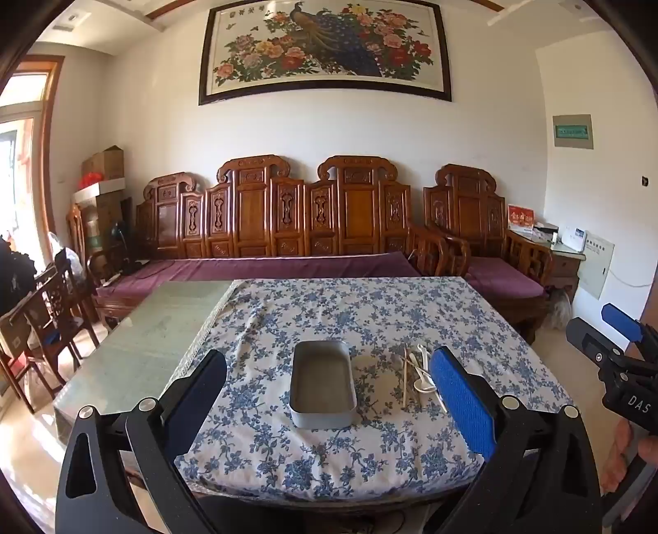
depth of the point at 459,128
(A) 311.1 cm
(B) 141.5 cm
(B)
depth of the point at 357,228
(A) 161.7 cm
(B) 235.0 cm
(A)
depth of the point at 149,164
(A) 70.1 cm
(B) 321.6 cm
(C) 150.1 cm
(C)
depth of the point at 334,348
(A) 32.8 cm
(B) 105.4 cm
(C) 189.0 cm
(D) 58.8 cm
(D)
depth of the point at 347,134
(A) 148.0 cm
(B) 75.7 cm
(A)
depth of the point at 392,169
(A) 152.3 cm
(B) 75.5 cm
(A)
